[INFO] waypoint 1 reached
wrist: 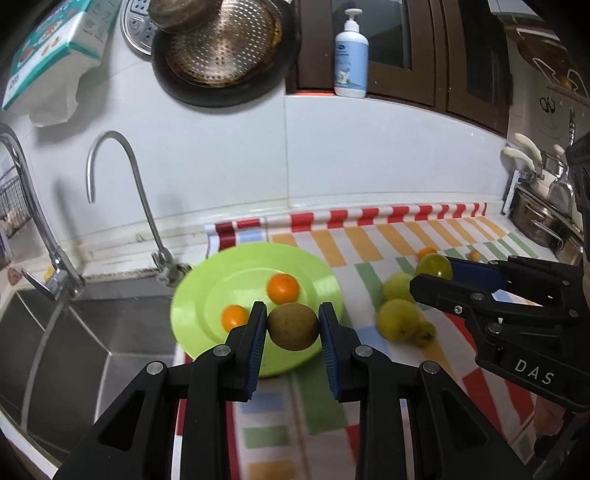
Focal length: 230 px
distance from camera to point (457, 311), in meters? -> 0.095 meters
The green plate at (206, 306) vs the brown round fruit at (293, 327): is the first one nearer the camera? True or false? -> false
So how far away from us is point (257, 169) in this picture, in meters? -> 0.364 meters
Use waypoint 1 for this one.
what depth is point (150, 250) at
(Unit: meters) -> 0.391 meters
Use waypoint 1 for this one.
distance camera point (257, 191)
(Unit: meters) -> 0.387 meters
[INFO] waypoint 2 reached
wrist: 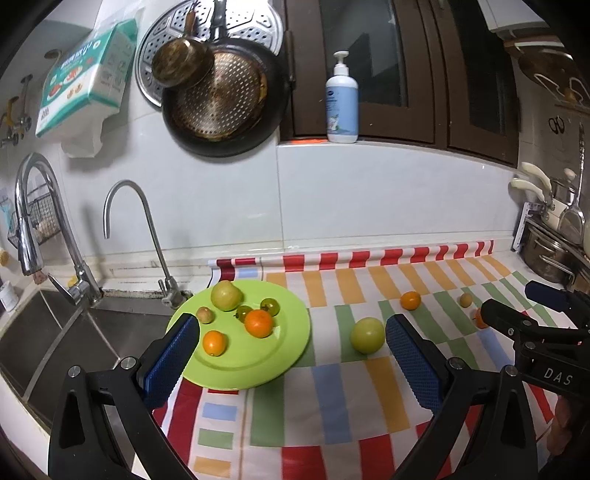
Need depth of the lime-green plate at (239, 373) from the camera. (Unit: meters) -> 0.246 meters
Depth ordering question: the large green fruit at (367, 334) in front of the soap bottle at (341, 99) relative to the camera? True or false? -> true
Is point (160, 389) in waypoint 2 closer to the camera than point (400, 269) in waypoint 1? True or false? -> true
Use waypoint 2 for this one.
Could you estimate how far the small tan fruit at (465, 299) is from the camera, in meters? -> 0.313 meters
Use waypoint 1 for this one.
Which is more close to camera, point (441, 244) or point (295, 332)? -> point (295, 332)
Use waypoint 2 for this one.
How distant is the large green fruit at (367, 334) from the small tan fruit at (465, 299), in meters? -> 0.223 meters
